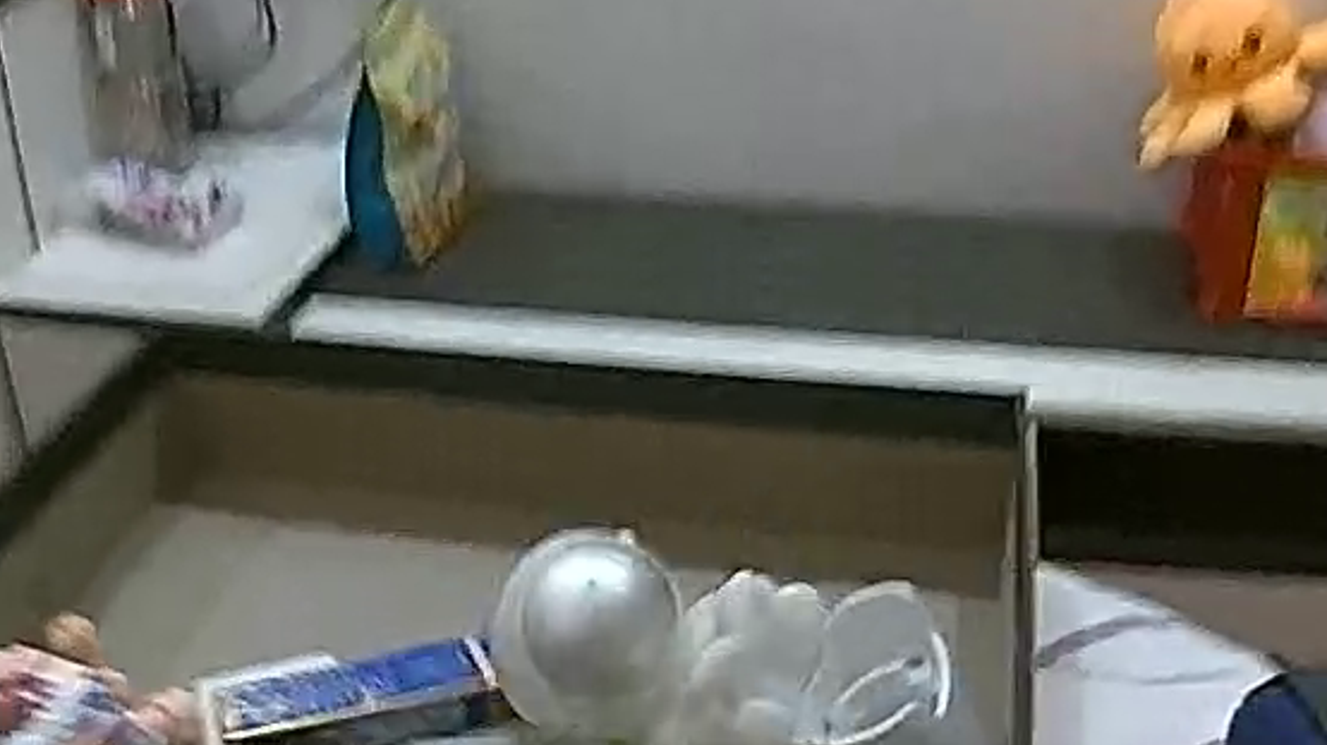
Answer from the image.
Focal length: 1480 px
Operator: Report the depth value at the red toy crate. In meters, please. Answer in a sentence.
Robot: From the lens, the red toy crate is about 1.12m away.
Operator: Across, is the silver ball at (592, 607) bigger than 0.015m? (Y/N)
Robot: Y.
